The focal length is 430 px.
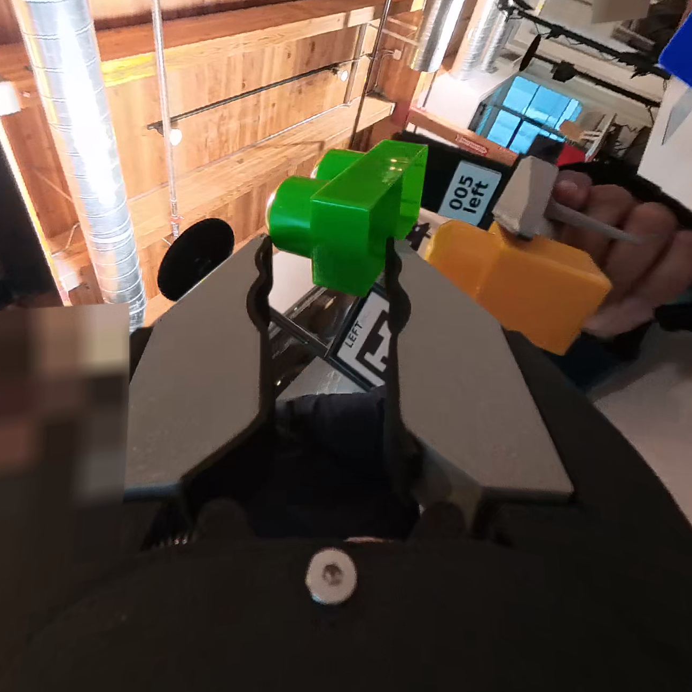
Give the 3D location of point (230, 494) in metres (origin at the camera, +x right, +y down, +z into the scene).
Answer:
(-0.019, 0.023, 0.074)

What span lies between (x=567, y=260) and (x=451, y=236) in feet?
0.129

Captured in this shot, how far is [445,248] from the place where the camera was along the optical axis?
0.494ft

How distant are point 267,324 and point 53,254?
333.3 centimetres

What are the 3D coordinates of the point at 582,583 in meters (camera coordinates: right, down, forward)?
(0.029, 0.028, 0.059)

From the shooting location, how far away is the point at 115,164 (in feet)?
6.404

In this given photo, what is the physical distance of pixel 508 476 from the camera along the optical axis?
7.0 cm

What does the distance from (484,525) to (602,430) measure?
2.6 centimetres

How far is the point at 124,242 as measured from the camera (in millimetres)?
2303

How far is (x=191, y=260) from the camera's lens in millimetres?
1678

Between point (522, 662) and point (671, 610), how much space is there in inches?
0.86

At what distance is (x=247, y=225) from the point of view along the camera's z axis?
4595 millimetres

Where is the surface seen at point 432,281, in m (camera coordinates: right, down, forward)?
(0.021, -0.017, 0.108)

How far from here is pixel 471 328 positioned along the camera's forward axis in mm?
95

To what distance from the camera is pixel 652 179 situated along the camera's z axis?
2.014ft

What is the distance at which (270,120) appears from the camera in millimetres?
3908
